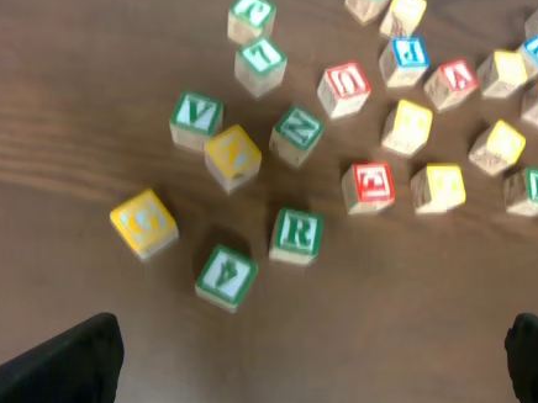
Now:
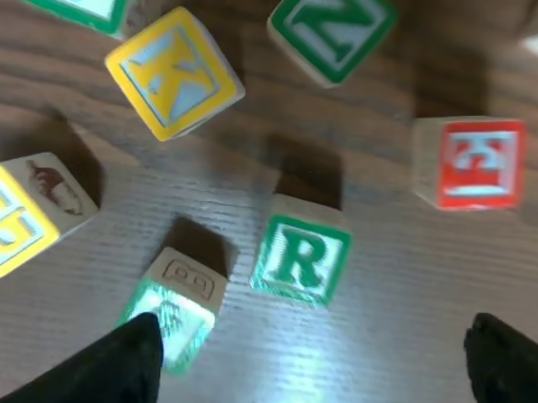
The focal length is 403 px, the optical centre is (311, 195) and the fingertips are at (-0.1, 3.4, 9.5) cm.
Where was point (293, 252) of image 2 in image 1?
[294, 227]
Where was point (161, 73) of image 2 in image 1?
[229, 150]
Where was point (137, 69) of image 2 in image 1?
[218, 149]
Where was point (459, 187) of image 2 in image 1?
[367, 192]
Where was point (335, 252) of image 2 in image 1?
[314, 226]
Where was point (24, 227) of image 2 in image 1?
[157, 221]
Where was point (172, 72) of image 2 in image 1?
[233, 149]
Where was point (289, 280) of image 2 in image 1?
[293, 243]
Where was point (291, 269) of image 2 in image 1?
[294, 236]
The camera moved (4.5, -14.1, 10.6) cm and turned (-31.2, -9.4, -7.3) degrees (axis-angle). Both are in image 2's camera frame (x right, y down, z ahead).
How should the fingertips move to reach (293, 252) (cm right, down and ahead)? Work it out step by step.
In image 1: (294, 227)
Lens distortion: small
With the camera's turn undone = (294, 227) rotated by (31.2, 9.4, 7.3) degrees = (375, -6)
Disparity in y = -6 − 252 = -258 px
Pixels from centre = -6 − 195 = -201 px
Depth = (focal length × move down − pixels from centre × move ahead) ÷ disparity = (403 × (-14.1) − (-201) × 10.6) ÷ (-258) = (-5682.3 − (-2130.6)) ÷ (-258) = -3551.7 ÷ (-258) = 13.8 cm
Right of the camera = (x − centre x) × depth ÷ focal length = (293 − 311) × 13.8 ÷ 403 = -0.6 cm
Down from the camera = (y − centre y) × depth ÷ focal length = (252 − 195) × 13.8 ÷ 403 = 2.0 cm
Offset = (right, down, depth) − fingertips = (-0.6, 2.0, 13.8) − (-0.1, 3.4, 9.5) = (-0.5, -1.4, 4.3) cm
Between the fingers? no
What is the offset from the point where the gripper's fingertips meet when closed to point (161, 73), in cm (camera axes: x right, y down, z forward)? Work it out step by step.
In image 1: (229, 150)
Lens distortion: small
With the camera's turn undone = (229, 150) rotated by (31.2, 9.4, 7.3) degrees = (310, -120)
Disparity in y = -120 − 73 = -193 px
Pixels from centre = -120 − 195 = -315 px
Depth = (focal length × move down − pixels from centre × move ahead) ÷ disparity = (403 × (-14.1) − (-315) × 10.6) ÷ (-193) = (-5682.3 − (-3339)) ÷ (-193) = -2343.3 ÷ (-193) = 12.1 cm
Right of the camera = (x − centre x) × depth ÷ focal length = (161 − 311) × 12.1 ÷ 403 = -4.5 cm
Down from the camera = (y − centre y) × depth ÷ focal length = (73 − 195) × 12.1 ÷ 403 = -3.7 cm
Offset = (right, down, depth) − fingertips = (-4.5, -3.7, 12.1) − (-0.1, 3.4, 9.5) = (-4.4, -7.1, 2.6) cm
Between the fingers? no
